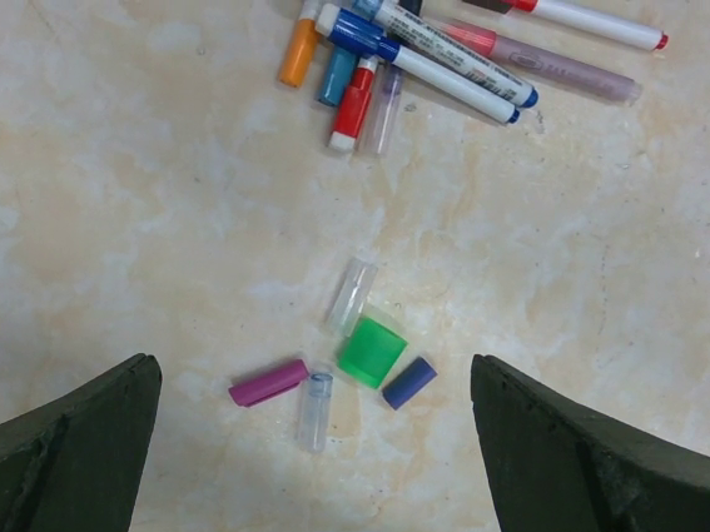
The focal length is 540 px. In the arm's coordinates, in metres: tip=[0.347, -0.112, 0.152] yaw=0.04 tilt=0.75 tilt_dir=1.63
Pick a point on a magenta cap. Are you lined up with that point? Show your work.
Magenta cap: pixel (279, 381)
Spot straight below the gripper: (319, 303)
Error right in the image: about -0.021 m
Error up in the image: about -0.039 m
Image right, in the arm's axes = (cos(yaw), sin(yaw)) = (cos(0.04), sin(0.04)) = (0.999, 0.040)
Image up, in the arm's axes = (-sin(yaw), cos(yaw)) = (-0.040, 0.999)
Move = error right * image right + error up * image up = -0.021 * (0.999, 0.040) + (-0.039) * (-0.040, 0.999) = (-0.019, -0.040) m
New position = tip + move = (0.347, -0.112) + (-0.019, -0.040) = (0.328, -0.152) m
Distance to move = sqrt((-0.019)^2 + (-0.040)^2) = 0.044 m
Lined up (within 0.02 m)? 0.044 >= 0.02, so no
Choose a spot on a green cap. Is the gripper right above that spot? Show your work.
Green cap: pixel (372, 349)
Spot straight below the gripper: (319, 303)
Error right in the image: about 0.028 m
Error up in the image: about -0.022 m
Image right, in the arm's axes = (cos(yaw), sin(yaw)) = (cos(0.04), sin(0.04)) = (0.999, 0.040)
Image up, in the arm's axes = (-sin(yaw), cos(yaw)) = (-0.040, 0.999)
Move = error right * image right + error up * image up = 0.028 * (0.999, 0.040) + (-0.022) * (-0.040, 0.999) = (0.029, -0.021) m
New position = tip + move = (0.347, -0.112) + (0.029, -0.021) = (0.376, -0.133) m
Distance to move = sqrt(0.029^2 + (-0.021)^2) = 0.036 m
Lined up (within 0.02 m)? 0.036 >= 0.02, so no
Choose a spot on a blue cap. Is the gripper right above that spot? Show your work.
Blue cap: pixel (416, 376)
Spot straight below the gripper: (319, 303)
Error right in the image: about 0.052 m
Error up in the image: about -0.038 m
Image right, in the arm's axes = (cos(yaw), sin(yaw)) = (cos(0.04), sin(0.04)) = (0.999, 0.040)
Image up, in the arm's axes = (-sin(yaw), cos(yaw)) = (-0.040, 0.999)
Move = error right * image right + error up * image up = 0.052 * (0.999, 0.040) + (-0.038) * (-0.040, 0.999) = (0.053, -0.036) m
New position = tip + move = (0.347, -0.112) + (0.053, -0.036) = (0.400, -0.148) m
Distance to move = sqrt(0.053^2 + (-0.036)^2) = 0.064 m
Lined up (within 0.02 m)? 0.064 >= 0.02, so no
